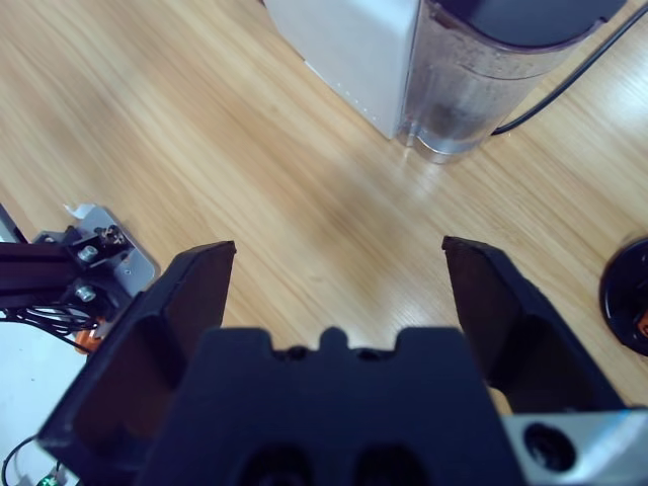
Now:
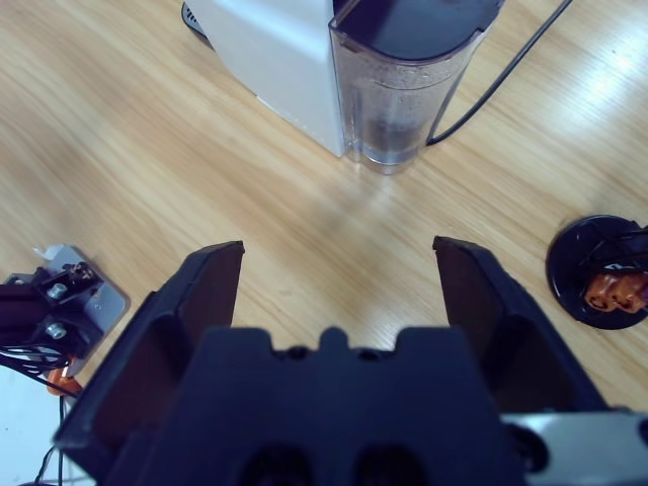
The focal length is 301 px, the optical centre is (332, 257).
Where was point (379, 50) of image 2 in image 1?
[479, 30]
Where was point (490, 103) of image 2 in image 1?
[567, 94]
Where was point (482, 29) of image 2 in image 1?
[605, 20]
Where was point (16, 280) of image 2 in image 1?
[46, 238]
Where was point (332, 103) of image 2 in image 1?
[398, 82]
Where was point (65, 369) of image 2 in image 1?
[92, 330]
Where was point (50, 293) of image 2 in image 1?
[80, 255]
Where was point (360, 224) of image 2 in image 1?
[404, 215]
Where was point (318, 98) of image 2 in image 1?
[382, 74]
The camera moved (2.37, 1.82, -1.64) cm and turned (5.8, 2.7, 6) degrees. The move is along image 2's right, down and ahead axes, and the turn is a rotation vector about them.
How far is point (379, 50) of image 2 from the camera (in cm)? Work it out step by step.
Match in image 1: (479, 30)
Lens distortion: small
With the camera's turn undone = (479, 30) rotated by (-5.8, -2.7, -6) degrees = (432, 66)
Parallax in x = 432 - 379 = 53 px
Pixels from centre = 432 - 332 = 100 px
Depth = (focal length · move right - pixels from centre · move ahead) / parallax = (301 · 2.37 - 100 · (-1.64)) / 53 = (713.37 - (-164)) / 53 = 877.37 / 53 = 16.6 cm
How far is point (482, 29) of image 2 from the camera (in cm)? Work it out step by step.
Match in image 1: (605, 20)
Lens distortion: too large to triangulate
Estimated depth ≈ 15.9 cm
